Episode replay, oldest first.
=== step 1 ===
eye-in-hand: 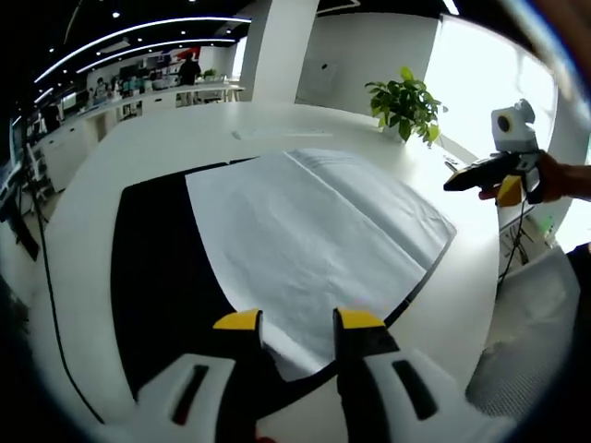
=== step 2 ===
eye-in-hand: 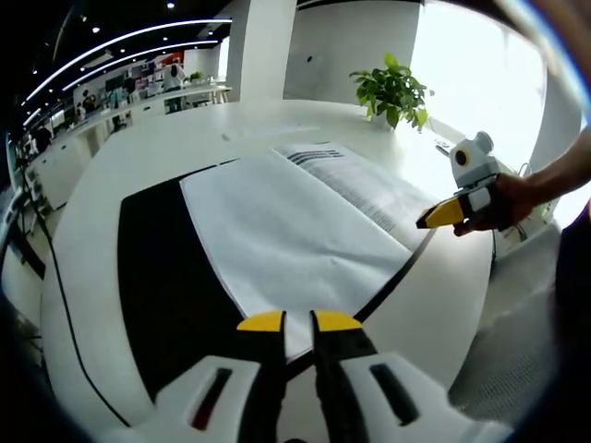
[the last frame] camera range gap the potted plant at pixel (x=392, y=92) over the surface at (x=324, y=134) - 107 mm.
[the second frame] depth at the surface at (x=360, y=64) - 1926 mm.
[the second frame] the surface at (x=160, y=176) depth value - 275 mm.
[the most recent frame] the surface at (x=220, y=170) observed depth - 293 mm.
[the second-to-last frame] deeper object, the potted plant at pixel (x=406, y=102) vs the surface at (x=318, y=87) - The surface at (x=318, y=87).
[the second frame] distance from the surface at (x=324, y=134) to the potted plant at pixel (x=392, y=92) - 453 mm.
